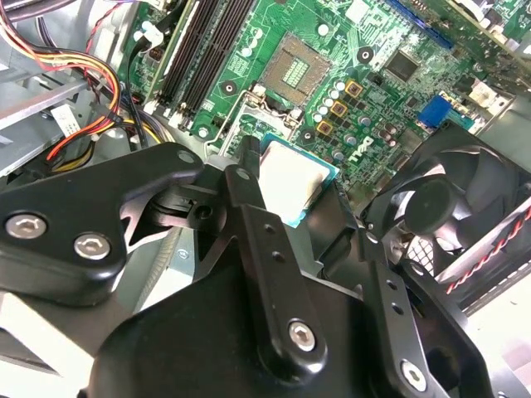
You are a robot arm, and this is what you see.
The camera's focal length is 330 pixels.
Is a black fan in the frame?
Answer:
yep
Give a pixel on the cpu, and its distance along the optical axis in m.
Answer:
[292, 182], 0.15 meters
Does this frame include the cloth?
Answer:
nope
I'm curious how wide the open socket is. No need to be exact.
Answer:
0.04 meters
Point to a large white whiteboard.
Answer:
I can't tell, because I don't see any large white whiteboard.
